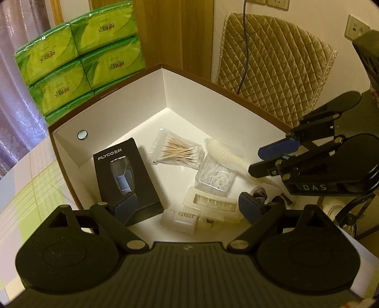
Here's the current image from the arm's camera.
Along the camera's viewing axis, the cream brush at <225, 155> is 29.2 cm out.
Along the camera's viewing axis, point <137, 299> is 3.4 cm out.
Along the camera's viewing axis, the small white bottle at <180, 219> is 22.8 cm out.
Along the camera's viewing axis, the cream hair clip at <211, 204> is 24.1 cm out.
